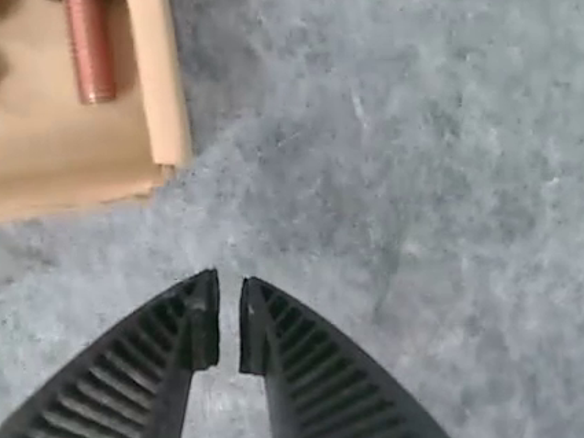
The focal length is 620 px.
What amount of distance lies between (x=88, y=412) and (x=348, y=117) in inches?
3.53

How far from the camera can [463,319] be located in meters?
0.155

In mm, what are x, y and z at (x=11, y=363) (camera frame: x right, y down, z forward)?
(-70, 36, 154)

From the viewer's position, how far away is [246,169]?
15.0cm

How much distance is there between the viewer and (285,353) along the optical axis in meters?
0.108

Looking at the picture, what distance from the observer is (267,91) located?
0.485 feet

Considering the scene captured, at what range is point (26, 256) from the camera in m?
0.151

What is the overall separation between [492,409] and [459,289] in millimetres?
31

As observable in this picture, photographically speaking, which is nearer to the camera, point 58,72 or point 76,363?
point 76,363

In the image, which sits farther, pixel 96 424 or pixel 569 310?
pixel 569 310

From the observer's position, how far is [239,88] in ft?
0.485

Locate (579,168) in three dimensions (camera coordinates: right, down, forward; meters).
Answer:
(0.068, -0.012, 0.152)

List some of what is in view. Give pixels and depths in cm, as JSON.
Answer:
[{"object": "box", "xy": [155, 70], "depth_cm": 10.7}]

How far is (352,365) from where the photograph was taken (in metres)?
0.104

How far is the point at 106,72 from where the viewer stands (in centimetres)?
13.6

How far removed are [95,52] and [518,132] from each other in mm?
100

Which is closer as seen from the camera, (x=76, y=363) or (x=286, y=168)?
(x=76, y=363)

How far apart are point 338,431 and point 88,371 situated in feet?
0.130
